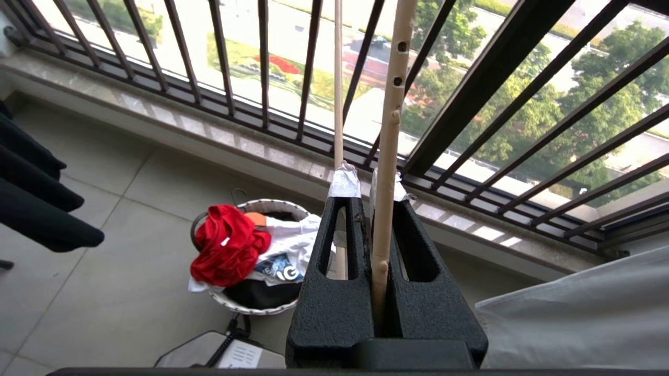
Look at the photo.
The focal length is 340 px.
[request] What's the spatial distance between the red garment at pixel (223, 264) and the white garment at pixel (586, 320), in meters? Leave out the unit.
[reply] 0.831
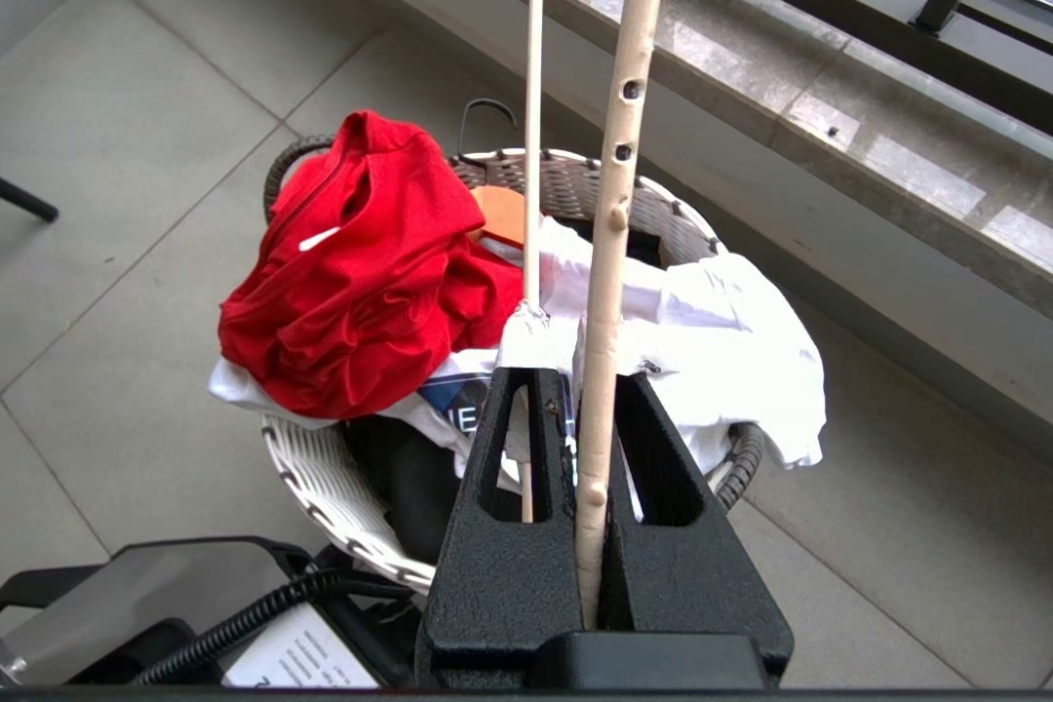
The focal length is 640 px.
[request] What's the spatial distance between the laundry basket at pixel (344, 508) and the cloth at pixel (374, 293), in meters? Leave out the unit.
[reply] 0.186
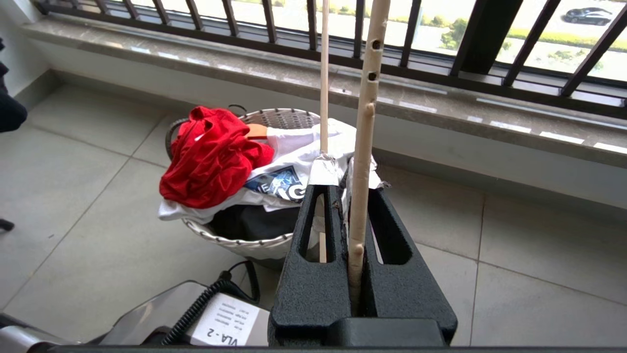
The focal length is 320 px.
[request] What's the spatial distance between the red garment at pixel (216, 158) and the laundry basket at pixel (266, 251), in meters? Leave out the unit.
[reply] 0.198
